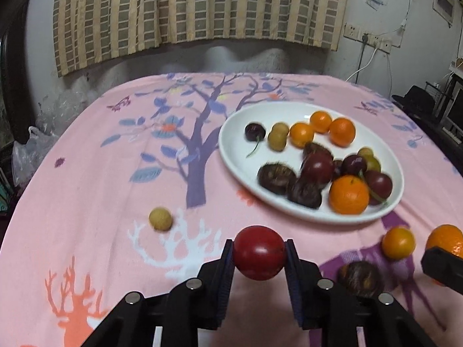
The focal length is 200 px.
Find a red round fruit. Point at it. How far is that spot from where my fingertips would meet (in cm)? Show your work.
Where the fingertips would meet: pixel (258, 249), depth ≈ 13.1 cm
Red round fruit: pixel (258, 250), depth ≈ 10.5 cm
Forward = object depth − fingertip depth = 10.5 − 13.1 = -2.6 cm
Right of the fingertips ≈ 0.0 cm
Down from the fingertips ≈ -0.6 cm
Total distance = √(forward² + right² + down²) = √((-2.6)² + 0.0² + (-0.6)²) = 2.7 cm
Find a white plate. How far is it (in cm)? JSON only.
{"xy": [234, 149], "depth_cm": 25.2}
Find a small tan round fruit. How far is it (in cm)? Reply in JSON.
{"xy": [161, 219], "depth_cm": 17.6}
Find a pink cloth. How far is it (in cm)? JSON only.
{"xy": [154, 156], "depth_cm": 25.3}
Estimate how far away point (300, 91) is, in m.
0.45
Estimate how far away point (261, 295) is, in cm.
15.2
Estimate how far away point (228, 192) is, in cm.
21.6
